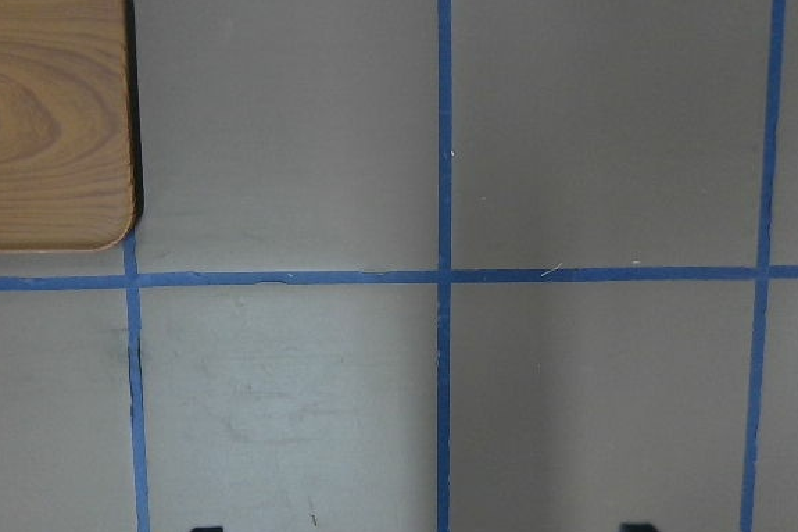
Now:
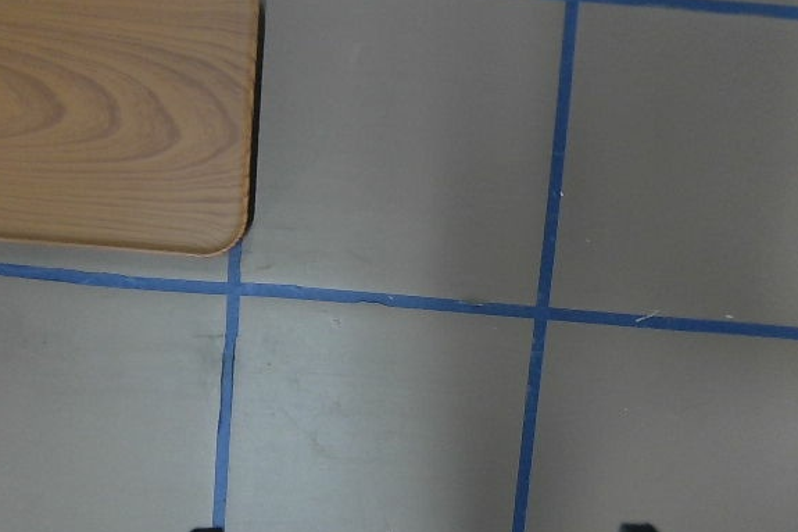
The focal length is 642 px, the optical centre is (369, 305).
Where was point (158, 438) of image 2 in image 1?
[74, 437]
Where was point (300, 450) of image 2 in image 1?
[216, 437]
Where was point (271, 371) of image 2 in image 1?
[178, 360]
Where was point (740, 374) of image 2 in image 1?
[653, 320]
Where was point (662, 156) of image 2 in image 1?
[551, 104]
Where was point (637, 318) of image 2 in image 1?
[542, 273]
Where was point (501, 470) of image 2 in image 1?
[420, 439]
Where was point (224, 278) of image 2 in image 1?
[121, 271]
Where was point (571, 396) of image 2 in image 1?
[482, 358]
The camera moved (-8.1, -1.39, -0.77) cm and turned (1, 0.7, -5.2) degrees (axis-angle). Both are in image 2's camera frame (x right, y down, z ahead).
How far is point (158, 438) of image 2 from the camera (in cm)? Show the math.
In image 1: (74, 437)
Lens distortion: small
With the camera's turn undone = (74, 437) rotated by (-1, -0.7, 5.2) degrees = (52, 422)
Disparity in x = 52 - 158 = -106 px
Pixels from centre = 52 - 369 = -317 px
Depth = (focal length * move right - pixels from centre * move ahead) / disparity = (642 * (-8.1) - (-317) * (-0.77)) / (-106) = (-5200.2 - 244.09) / (-106) = -5444.29 / (-106) = 51.4 cm
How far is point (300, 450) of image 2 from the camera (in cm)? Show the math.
In image 1: (216, 437)
Lens distortion: small
With the camera's turn undone = (216, 437) rotated by (-1, -0.7, 5.2) degrees = (195, 434)
Disparity in x = 195 - 300 = -105 px
Pixels from centre = 195 - 369 = -174 px
Depth = (focal length * move right - pixels from centre * move ahead) / disparity = (642 * (-8.1) - (-174) * (-0.77)) / (-105) = (-5200.2 - 133.98) / (-105) = -5334.18 / (-105) = 50.8 cm
